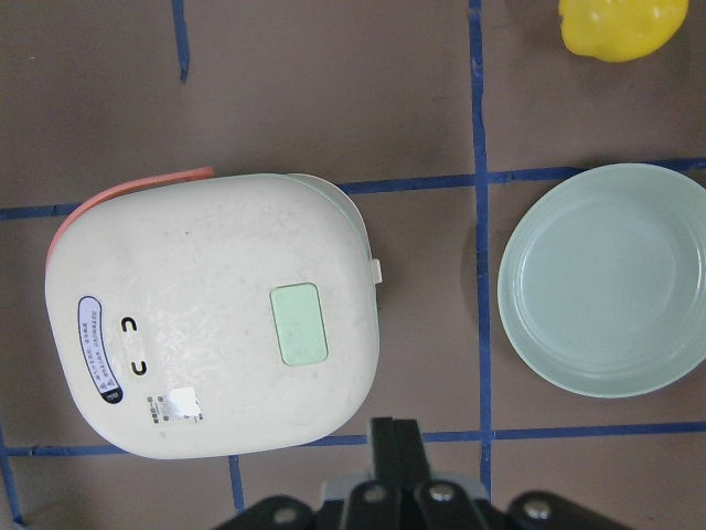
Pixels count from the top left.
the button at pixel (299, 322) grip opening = 27 millimetres
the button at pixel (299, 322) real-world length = 45 millimetres
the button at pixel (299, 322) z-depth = 278 millimetres
